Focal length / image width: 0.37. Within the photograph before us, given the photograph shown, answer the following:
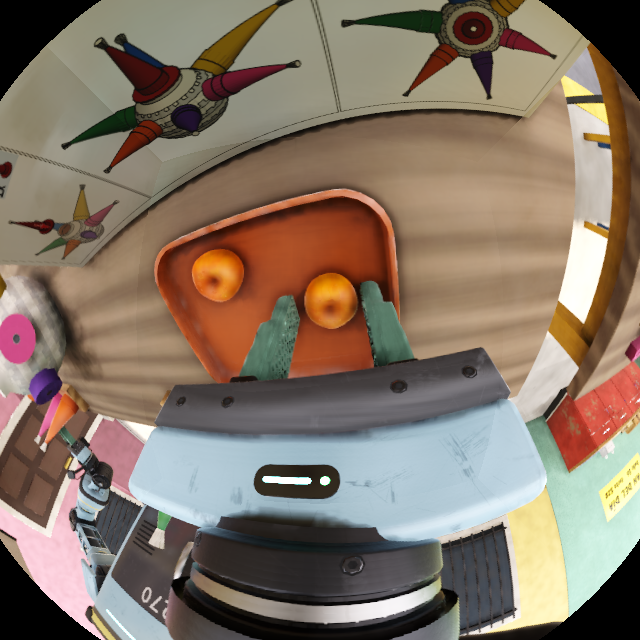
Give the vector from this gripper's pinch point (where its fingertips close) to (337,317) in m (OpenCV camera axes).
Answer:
(0.005, 0.011, -0.013)

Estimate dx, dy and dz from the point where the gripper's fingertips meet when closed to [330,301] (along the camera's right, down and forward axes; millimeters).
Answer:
(0, 1, -18)

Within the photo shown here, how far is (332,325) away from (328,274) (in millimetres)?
31

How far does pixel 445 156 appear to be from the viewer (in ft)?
0.354

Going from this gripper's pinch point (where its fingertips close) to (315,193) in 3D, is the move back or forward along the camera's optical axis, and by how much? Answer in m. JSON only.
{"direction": "back", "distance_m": 0.034}

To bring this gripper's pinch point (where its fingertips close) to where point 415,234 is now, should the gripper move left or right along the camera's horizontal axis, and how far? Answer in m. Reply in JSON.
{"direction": "right", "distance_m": 0.058}

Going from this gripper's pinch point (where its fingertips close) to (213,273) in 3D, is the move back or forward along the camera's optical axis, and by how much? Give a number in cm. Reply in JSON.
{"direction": "back", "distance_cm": 2.5}

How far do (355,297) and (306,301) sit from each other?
3.0 centimetres

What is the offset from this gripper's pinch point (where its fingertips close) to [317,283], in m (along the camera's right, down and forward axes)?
(-0.007, -0.009, -0.016)

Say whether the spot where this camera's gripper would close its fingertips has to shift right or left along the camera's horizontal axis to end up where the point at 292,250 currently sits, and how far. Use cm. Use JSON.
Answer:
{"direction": "left", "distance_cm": 2.4}

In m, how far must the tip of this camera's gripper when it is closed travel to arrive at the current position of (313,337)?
0.045

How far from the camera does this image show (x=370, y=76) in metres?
0.065

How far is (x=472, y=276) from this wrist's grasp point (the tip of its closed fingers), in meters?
0.116

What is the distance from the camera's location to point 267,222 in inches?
5.39

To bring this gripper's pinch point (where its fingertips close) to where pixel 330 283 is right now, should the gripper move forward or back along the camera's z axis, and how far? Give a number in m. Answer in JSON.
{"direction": "back", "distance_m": 0.018}

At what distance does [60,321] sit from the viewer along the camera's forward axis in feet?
0.643

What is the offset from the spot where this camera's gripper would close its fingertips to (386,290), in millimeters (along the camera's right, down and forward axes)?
(41, -9, 6)

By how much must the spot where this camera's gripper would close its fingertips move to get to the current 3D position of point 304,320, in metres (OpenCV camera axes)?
(-0.017, 0.012, 0.026)

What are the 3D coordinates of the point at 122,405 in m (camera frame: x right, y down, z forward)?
(-0.384, 0.166, 0.318)

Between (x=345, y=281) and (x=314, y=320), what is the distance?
0.030 m
